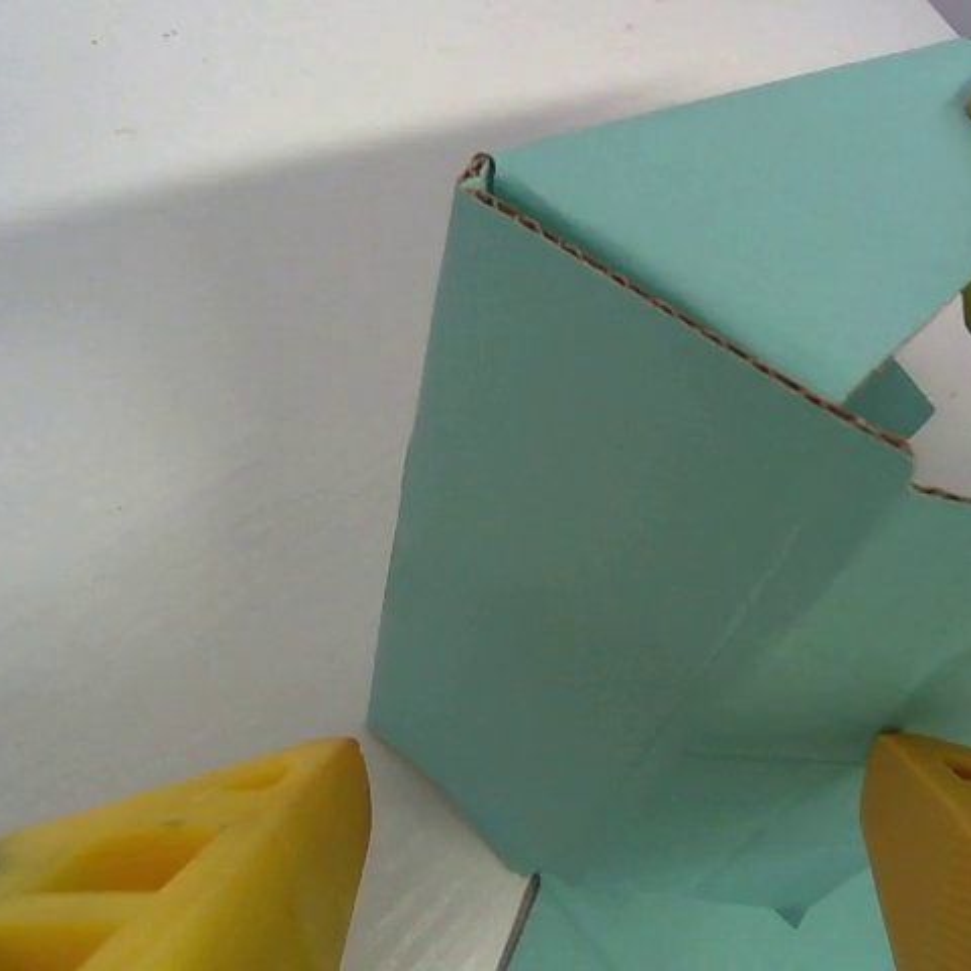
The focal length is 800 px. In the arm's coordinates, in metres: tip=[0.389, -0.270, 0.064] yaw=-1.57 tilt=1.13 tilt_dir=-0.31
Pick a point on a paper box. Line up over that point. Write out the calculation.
Paper box: at (630, 526)
Spot straight below the gripper: (442, 845)
Error right in the image: about -0.016 m (measured in the arm's xy plane; from this camera angle, the point appears right of the landing spot)
Error up in the image: about 0.017 m
Image right, in the arm's axes = (cos(yaw), sin(yaw)) = (cos(-1.57), sin(-1.57)) = (0.001, -1.000)
Image up, in the arm's axes = (-sin(yaw), cos(yaw)) = (1.000, 0.001)
Move = error right * image right + error up * image up = -0.016 * (0.001, -1.000) + 0.017 * (1.000, 0.001) = (0.017, 0.016) m
New position = tip + move = (0.389, -0.270) + (0.017, 0.016) = (0.406, -0.254) m
Distance to move = sqrt(0.017^2 + 0.016^2) = 0.023 m
Lined up to begin with (within 0.02 m)? 0.023 >= 0.02, so no
